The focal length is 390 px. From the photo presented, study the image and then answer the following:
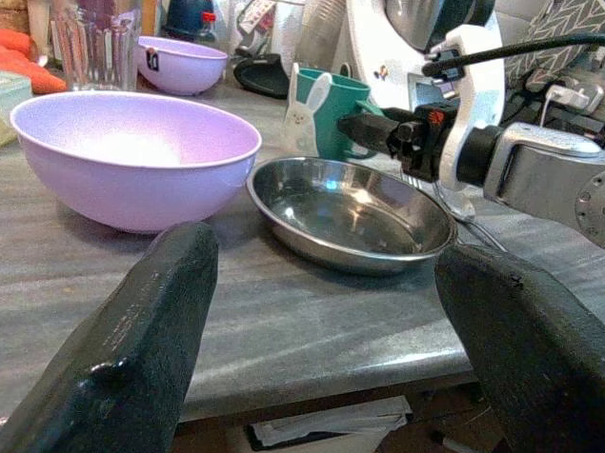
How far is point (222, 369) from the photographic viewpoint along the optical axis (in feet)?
0.573

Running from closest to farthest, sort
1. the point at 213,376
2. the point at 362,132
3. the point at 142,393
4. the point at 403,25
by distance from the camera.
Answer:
the point at 142,393 < the point at 213,376 < the point at 362,132 < the point at 403,25

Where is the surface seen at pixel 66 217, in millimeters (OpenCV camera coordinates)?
(-153, -6, 250)

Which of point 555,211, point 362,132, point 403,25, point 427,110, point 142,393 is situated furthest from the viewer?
point 403,25

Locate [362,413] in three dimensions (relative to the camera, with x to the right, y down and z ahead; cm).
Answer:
(11.2, 35.0, 71.9)

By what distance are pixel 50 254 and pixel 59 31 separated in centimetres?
26.6

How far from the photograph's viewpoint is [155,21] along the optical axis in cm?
62.7

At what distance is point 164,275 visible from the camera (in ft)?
0.234

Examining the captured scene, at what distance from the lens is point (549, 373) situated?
0.064 meters

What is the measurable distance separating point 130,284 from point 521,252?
35.1cm

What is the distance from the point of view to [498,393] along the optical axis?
7.7cm

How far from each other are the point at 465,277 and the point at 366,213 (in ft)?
0.773

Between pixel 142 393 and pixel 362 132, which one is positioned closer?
pixel 142 393

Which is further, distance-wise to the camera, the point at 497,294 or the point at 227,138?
the point at 227,138

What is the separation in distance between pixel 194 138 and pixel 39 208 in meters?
0.118

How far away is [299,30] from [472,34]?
540 millimetres

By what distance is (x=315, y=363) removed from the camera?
0.190m

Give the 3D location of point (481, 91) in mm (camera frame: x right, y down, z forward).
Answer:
(124, -94, 265)

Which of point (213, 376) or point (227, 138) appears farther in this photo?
point (227, 138)

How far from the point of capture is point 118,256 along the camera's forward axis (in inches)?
8.92

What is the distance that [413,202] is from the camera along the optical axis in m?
0.327

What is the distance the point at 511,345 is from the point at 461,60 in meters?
0.230

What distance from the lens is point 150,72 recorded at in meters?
0.541
